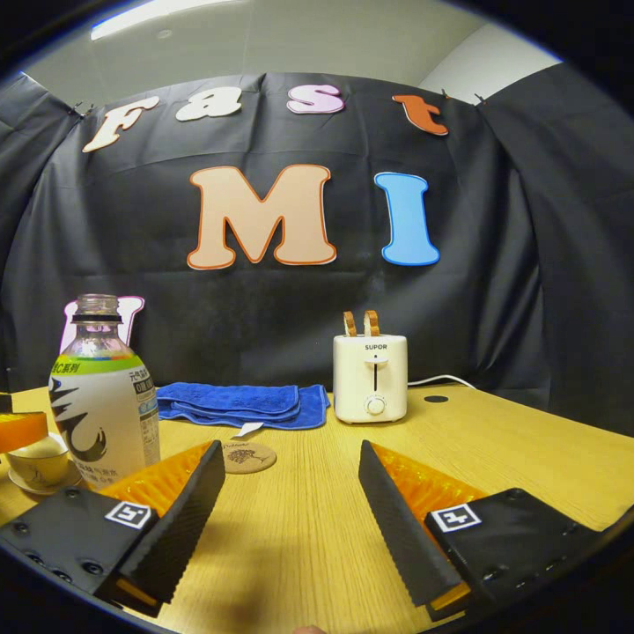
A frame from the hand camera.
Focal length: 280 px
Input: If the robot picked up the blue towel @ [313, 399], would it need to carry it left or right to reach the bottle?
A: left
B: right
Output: A
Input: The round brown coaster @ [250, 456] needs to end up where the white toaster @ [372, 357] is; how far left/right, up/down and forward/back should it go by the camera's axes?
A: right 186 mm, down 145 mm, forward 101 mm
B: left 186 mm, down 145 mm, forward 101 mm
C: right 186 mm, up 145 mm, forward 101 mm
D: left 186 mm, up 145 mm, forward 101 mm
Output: C
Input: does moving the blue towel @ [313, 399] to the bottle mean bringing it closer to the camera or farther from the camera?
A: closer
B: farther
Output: A
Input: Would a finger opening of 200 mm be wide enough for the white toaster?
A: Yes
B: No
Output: A
